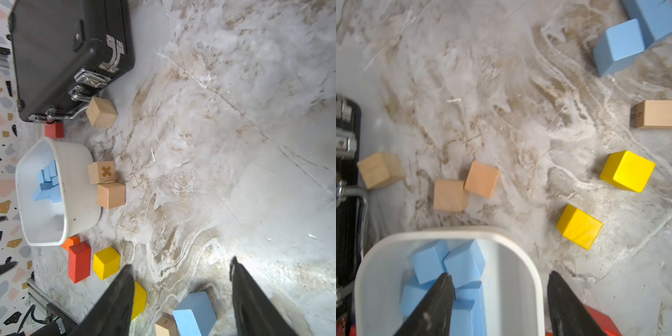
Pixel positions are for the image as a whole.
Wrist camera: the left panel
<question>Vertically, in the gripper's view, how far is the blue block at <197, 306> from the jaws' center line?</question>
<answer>down: 12.0 cm</answer>
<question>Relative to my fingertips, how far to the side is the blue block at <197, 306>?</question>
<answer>right: 1.3 cm</answer>
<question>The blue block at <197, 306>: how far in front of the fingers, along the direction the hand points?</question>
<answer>5.2 cm</answer>
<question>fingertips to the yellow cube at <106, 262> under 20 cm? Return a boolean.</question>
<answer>false</answer>
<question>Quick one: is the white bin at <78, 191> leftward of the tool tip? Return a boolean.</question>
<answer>true</answer>
